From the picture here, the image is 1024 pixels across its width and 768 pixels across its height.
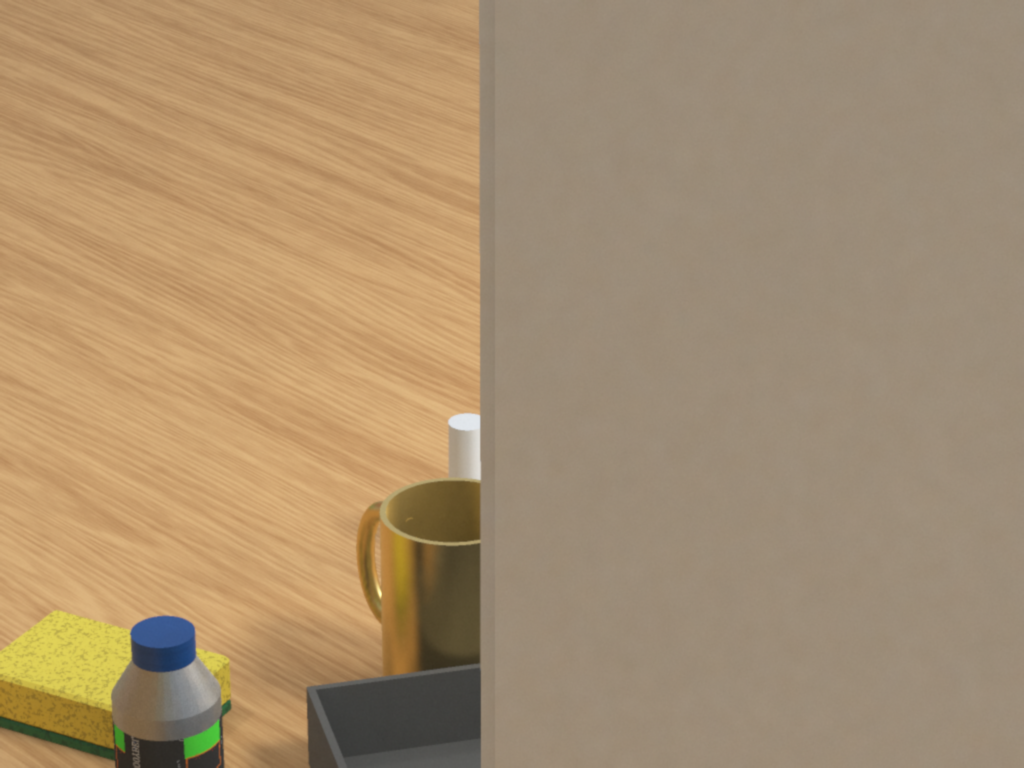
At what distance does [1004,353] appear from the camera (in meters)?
0.927

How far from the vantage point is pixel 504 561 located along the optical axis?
1008mm

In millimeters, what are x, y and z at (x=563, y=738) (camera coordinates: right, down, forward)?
(18, 121, 1030)

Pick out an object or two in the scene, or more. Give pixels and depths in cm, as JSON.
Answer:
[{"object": "bottle", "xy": [166, 701], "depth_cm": 138.8}]

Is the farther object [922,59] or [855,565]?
[855,565]

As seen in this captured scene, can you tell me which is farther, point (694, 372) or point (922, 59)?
point (694, 372)

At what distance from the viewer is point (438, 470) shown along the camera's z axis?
178.4 cm

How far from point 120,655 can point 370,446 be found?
1.065ft

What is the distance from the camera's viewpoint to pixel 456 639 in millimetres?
1490

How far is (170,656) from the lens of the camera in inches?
54.53

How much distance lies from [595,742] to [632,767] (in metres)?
0.015

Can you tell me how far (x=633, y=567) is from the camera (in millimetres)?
995

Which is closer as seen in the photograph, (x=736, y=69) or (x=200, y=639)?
(x=736, y=69)

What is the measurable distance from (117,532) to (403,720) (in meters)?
0.291

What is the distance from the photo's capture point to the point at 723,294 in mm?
945

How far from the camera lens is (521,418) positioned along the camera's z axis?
984 mm

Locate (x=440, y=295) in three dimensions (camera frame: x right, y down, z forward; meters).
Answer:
(-0.048, -0.059, 2.019)

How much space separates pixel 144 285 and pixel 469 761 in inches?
25.29
